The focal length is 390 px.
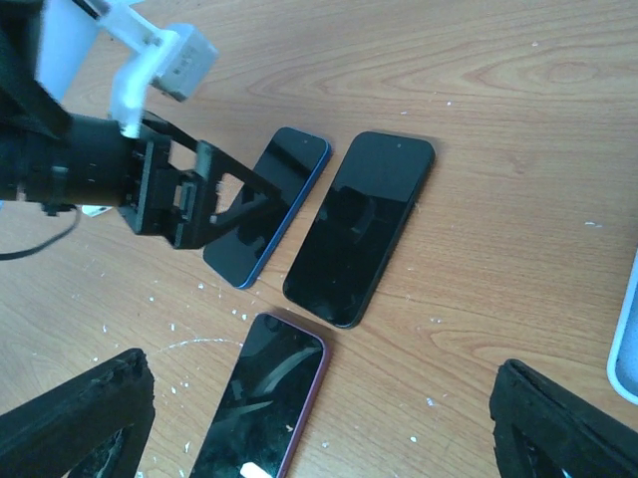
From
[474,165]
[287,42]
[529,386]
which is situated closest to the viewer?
[529,386]

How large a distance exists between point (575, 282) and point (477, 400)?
85 mm

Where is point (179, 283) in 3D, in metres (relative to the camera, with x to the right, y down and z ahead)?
(-0.134, 0.044, 0.375)

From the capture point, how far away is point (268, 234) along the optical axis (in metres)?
0.33

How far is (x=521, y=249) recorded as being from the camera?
0.761 feet

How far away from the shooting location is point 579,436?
0.07 m

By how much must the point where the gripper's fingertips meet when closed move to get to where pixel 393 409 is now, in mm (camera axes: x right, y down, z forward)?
(44, 73, 141)

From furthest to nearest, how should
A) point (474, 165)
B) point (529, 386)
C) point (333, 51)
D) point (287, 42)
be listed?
1. point (287, 42)
2. point (333, 51)
3. point (474, 165)
4. point (529, 386)

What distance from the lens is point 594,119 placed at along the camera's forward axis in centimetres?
23.7

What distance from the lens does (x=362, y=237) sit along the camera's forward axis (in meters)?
0.28

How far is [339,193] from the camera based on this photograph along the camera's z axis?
30.7 centimetres

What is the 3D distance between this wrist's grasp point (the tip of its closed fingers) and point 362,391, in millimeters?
170

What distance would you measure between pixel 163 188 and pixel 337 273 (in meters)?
0.13

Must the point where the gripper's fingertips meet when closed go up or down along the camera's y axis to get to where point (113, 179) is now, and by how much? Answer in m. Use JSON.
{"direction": "up", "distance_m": 0.068}

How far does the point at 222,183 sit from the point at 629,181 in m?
0.33

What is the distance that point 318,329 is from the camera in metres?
0.28

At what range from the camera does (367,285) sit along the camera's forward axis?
267 millimetres

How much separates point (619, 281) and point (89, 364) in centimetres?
45.8

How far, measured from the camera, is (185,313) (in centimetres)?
35.7

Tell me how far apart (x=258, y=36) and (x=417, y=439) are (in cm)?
44.7

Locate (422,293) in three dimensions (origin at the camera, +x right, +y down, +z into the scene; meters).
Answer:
(0.067, 0.036, 0.253)

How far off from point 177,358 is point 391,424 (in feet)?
0.66

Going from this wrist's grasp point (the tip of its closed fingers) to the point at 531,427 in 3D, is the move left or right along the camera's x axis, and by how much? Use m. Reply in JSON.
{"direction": "right", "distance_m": 0.044}

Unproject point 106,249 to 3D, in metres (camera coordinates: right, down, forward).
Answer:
(-0.254, 0.015, 0.464)

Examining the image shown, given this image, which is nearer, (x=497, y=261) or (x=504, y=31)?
(x=497, y=261)

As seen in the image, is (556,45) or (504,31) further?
(504,31)
